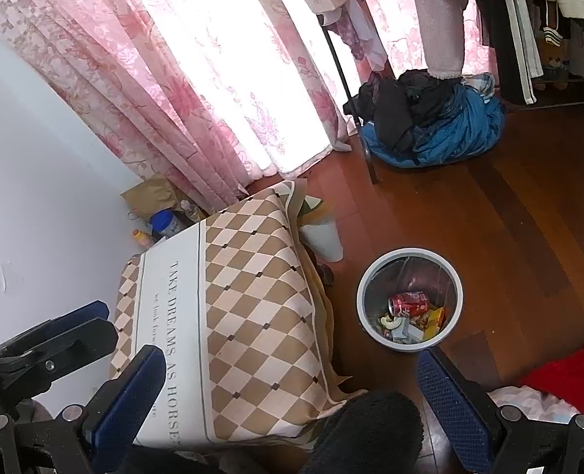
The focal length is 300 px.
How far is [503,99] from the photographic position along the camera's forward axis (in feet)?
2.85

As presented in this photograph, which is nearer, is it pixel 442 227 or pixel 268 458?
pixel 268 458

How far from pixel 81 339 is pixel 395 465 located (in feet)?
1.29

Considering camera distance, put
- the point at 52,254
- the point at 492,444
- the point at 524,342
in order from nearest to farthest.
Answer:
the point at 492,444
the point at 524,342
the point at 52,254

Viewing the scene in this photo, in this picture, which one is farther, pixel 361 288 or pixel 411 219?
pixel 411 219

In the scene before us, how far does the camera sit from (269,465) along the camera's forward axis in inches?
29.55

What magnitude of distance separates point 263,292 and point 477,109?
0.99 m

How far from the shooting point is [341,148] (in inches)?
54.16

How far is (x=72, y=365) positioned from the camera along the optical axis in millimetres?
106

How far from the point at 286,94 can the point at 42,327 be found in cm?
116.4

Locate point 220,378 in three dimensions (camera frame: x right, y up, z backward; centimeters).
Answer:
(-13.9, -27.3, -52.9)

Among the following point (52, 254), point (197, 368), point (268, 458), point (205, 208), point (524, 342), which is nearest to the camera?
point (197, 368)

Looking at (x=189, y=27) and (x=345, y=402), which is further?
(x=189, y=27)

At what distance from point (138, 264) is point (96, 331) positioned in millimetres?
835

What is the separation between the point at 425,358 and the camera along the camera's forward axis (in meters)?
0.10

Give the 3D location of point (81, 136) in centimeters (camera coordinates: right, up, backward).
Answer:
(-100.2, 50.4, -113.5)

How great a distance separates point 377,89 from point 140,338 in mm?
1180

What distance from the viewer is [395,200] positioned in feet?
3.67

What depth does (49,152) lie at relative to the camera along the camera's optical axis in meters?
1.01

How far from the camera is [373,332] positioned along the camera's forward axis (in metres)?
0.62

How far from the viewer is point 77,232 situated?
3.532 ft

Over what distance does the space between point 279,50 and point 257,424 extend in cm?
115.9

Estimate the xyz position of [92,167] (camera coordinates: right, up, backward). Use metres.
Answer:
(-1.010, 0.378, -1.271)
